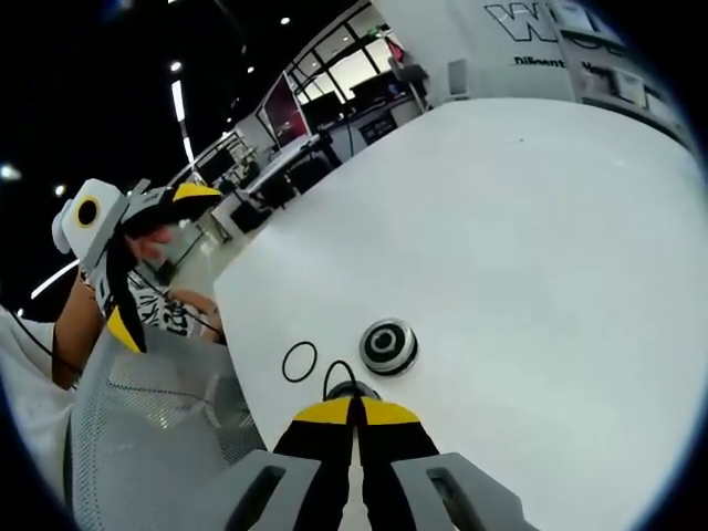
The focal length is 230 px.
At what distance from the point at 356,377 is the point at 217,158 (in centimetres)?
366.1

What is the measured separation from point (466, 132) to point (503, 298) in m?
0.474

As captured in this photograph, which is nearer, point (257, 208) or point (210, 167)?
point (210, 167)

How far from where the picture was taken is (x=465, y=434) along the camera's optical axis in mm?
111

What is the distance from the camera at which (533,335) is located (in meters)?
0.127

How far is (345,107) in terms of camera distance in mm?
2106

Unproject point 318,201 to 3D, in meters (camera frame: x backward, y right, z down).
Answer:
(-0.497, -0.086, -0.183)

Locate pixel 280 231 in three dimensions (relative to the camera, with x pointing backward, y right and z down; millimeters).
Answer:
(-484, -166, -113)

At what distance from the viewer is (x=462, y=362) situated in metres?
0.144

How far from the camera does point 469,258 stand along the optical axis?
0.654 ft

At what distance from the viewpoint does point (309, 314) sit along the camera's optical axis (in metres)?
0.256

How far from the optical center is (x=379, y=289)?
0.231 metres

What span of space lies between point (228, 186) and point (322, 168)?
1.947m

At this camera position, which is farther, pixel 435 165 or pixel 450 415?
pixel 435 165

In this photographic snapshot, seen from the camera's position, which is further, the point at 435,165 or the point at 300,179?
the point at 300,179

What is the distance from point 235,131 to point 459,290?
5.656m

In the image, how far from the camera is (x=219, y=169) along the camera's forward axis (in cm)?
268.0
